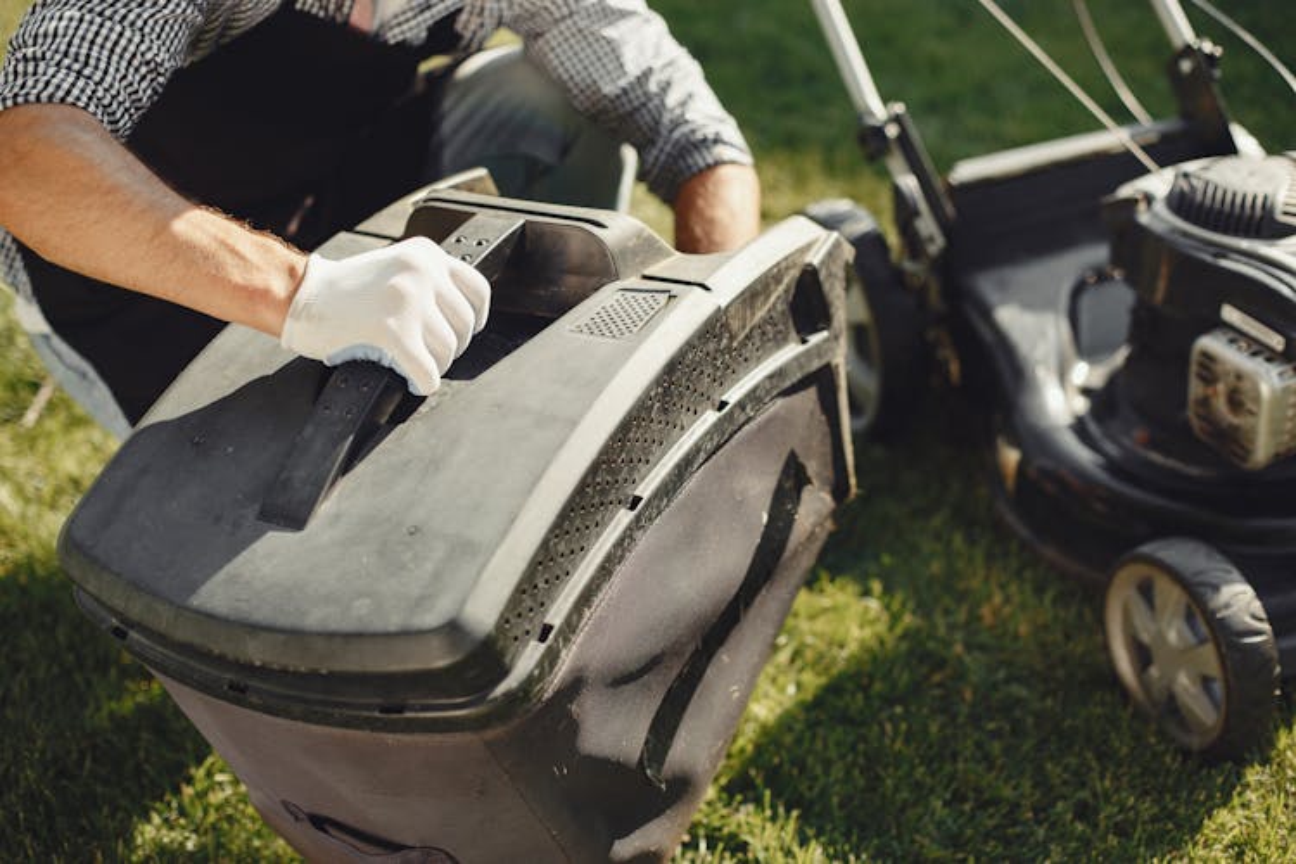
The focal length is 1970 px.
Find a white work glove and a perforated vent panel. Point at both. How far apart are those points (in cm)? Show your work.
White work glove: at (389, 310), depth ≈ 118.8 cm
Perforated vent panel: at (640, 455), depth ≈ 116.3 cm
Gap in the image plane ≈ 17.4 cm
Depth gap = 118.8 - 116.3 = 2.5 cm
Total distance = sqrt(gap in the image plane^2 + depth gap^2) = sqrt(17.4^2 + 2.5^2) = 17.6 cm
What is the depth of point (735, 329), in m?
1.23
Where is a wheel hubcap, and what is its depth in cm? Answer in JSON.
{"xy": [1165, 654], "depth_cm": 143.5}
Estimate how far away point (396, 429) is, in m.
1.17
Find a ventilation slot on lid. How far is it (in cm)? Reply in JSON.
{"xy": [622, 313], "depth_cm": 121.1}
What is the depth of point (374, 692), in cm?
108.4
